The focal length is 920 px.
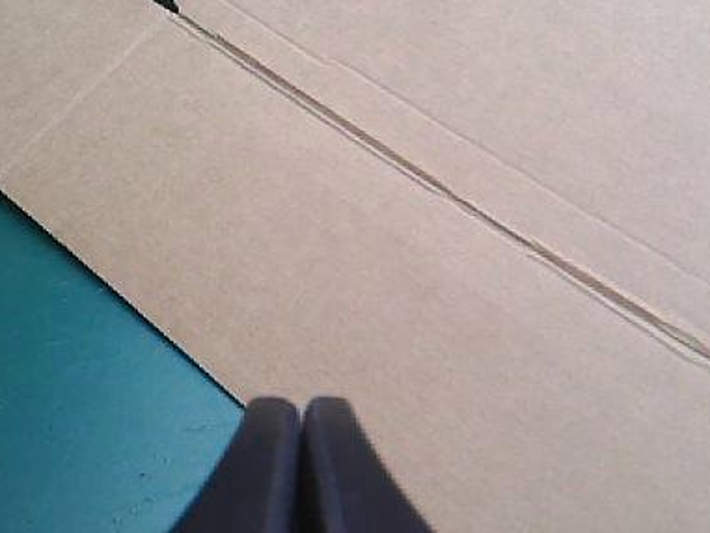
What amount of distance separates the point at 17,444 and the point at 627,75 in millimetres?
240

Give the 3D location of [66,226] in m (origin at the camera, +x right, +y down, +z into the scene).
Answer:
(-0.104, -0.014, 0.324)

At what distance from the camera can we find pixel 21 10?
14.42 inches

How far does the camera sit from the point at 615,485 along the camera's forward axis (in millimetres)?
278

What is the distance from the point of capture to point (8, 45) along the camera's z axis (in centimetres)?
36.0

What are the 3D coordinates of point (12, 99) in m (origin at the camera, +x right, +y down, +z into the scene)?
(-0.134, -0.065, 0.349)

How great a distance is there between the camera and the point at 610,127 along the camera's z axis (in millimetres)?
325

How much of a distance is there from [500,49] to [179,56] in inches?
4.79

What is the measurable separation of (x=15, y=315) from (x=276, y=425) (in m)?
0.223

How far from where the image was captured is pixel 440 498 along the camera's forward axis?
27.4 cm

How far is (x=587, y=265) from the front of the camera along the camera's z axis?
305mm

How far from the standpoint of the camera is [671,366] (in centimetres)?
29.0

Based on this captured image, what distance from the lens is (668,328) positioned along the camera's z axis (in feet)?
0.967

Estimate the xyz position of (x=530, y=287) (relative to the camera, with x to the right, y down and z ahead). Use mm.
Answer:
(56, 7, 302)

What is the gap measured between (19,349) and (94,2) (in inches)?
5.95

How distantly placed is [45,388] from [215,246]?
72 mm

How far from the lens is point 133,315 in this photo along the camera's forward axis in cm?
30.9

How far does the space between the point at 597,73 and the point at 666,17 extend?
0.112 feet
